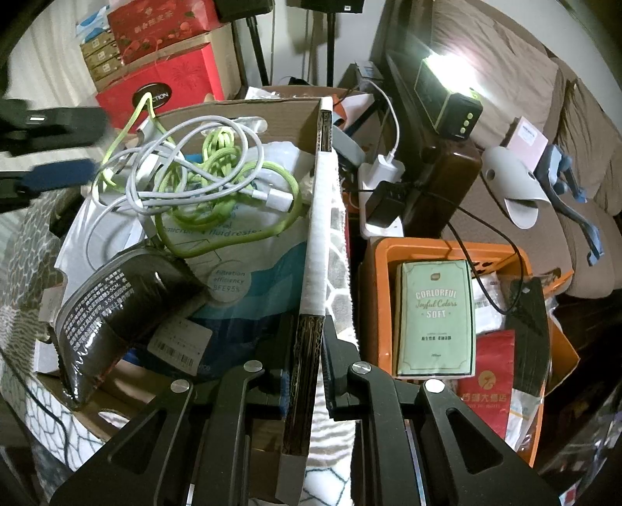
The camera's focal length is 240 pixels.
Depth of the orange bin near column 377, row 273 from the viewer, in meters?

0.241 m

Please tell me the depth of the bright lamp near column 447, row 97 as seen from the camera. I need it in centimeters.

22.3 cm

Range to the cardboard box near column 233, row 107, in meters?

0.177 m

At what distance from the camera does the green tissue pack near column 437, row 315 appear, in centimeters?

20.8 cm

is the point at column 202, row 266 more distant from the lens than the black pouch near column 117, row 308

yes

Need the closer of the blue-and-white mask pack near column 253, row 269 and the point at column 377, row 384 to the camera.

the point at column 377, row 384

